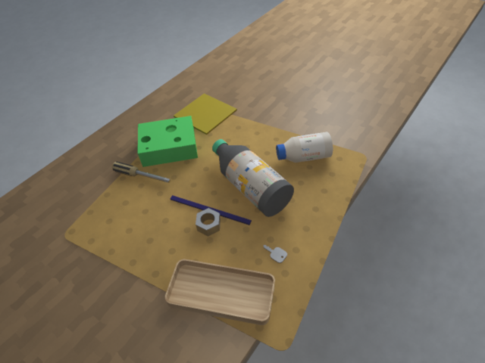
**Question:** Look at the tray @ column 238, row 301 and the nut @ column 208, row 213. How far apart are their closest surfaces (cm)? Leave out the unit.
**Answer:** 6

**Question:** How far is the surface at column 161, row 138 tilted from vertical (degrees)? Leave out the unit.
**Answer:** 90

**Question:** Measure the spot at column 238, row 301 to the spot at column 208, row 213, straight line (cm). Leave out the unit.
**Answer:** 16

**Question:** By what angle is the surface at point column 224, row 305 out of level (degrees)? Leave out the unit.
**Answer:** 0

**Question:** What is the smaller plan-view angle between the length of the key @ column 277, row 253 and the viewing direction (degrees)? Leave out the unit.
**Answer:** 49

